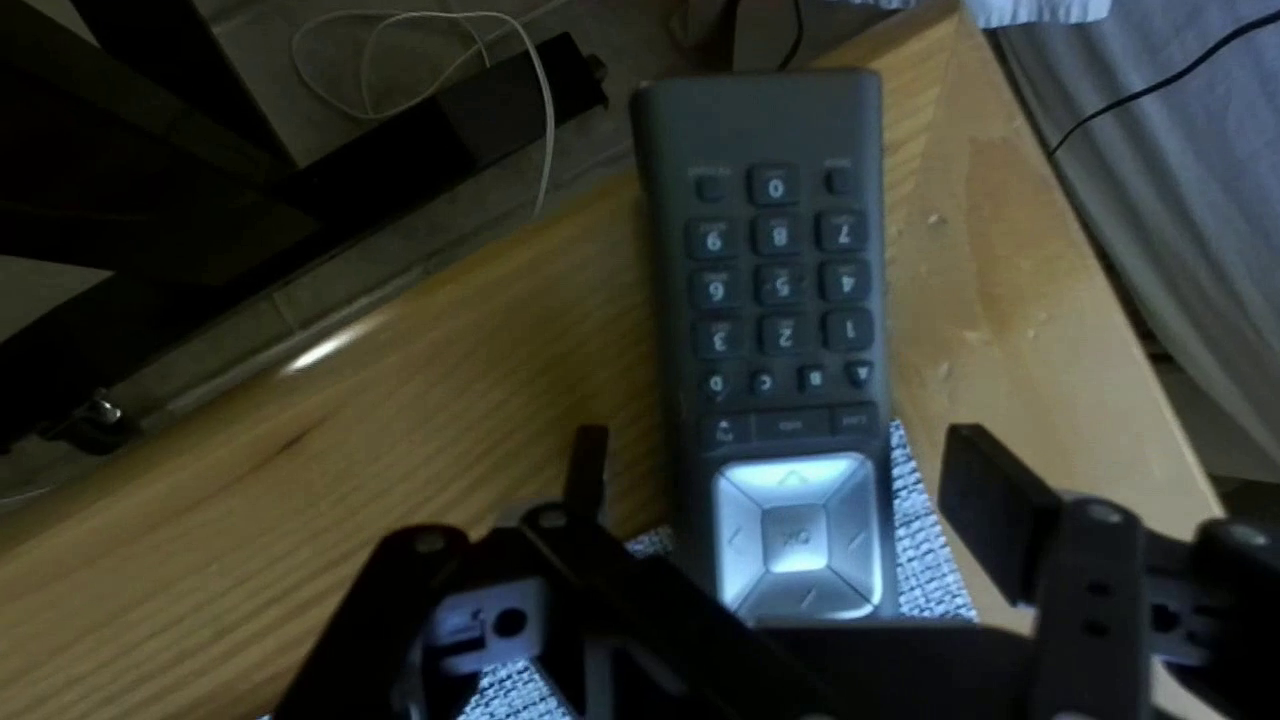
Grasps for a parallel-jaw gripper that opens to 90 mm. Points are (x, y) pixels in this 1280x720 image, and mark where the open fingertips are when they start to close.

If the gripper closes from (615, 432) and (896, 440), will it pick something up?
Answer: Yes

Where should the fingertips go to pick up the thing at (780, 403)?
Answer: [[601, 344], [900, 333]]

